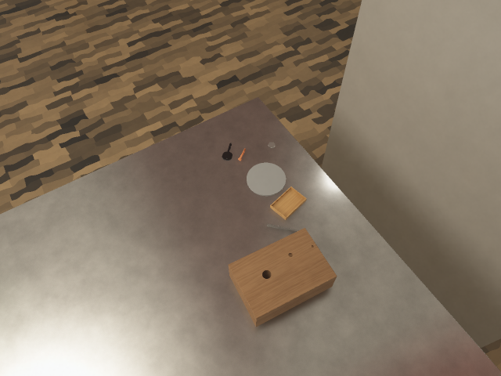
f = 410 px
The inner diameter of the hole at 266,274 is 1.8cm.
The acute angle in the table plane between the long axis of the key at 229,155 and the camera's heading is 12 deg.
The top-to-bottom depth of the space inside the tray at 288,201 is 0.8cm.
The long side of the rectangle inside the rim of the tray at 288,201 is 6.9cm.
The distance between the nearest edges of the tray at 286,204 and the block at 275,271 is 6.0cm.
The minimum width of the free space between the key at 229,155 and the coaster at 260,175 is 5.8cm.
